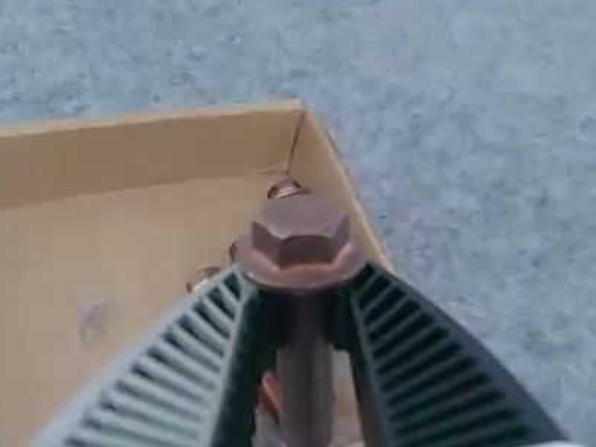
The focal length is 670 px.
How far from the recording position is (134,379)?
9.3 centimetres

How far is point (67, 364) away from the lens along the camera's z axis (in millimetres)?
254

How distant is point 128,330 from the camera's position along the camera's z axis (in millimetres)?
264

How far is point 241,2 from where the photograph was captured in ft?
1.31

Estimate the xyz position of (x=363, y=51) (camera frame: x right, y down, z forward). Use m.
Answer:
(0.039, -0.103, 0.395)

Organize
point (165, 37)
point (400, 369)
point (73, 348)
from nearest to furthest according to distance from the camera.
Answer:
point (400, 369) < point (73, 348) < point (165, 37)

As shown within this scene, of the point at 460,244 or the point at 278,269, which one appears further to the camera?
the point at 460,244

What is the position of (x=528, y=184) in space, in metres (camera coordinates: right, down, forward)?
(0.124, -0.021, 0.352)

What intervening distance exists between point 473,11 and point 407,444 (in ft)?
1.33

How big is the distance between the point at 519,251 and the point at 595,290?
0.133 ft

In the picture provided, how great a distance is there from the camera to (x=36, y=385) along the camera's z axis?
0.818ft

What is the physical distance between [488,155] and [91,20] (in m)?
0.23

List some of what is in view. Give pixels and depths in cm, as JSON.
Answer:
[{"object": "copper bolt", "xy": [299, 245], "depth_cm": 10.9}]

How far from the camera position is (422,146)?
35.8 centimetres

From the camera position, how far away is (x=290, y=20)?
0.40 metres

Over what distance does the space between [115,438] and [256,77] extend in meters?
0.30

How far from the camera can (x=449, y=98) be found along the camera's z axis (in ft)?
1.25

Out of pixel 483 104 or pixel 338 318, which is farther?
pixel 483 104
